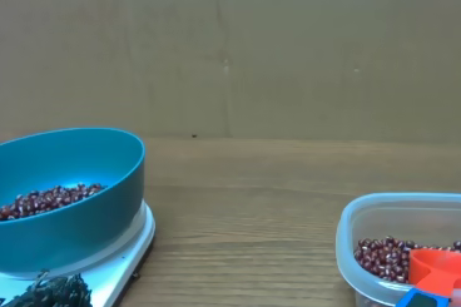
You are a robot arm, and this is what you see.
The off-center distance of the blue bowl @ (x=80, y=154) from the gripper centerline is 22 cm left.
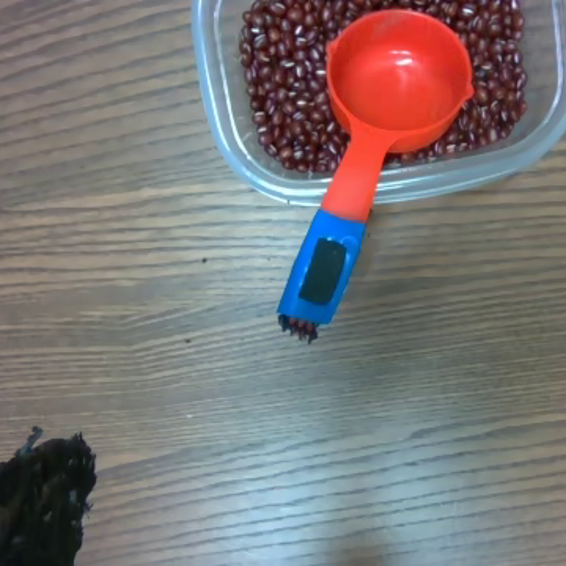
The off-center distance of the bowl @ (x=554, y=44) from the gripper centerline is 9 cm right.
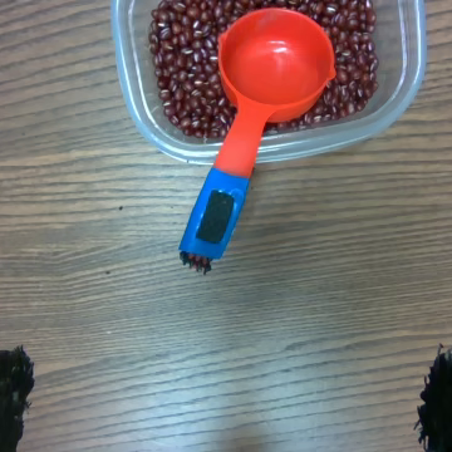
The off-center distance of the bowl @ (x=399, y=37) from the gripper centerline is 9 cm right.
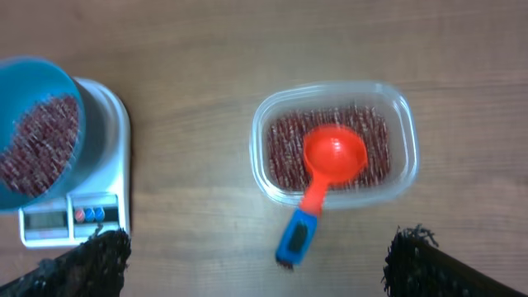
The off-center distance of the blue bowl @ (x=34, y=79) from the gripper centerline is 28 cm left.
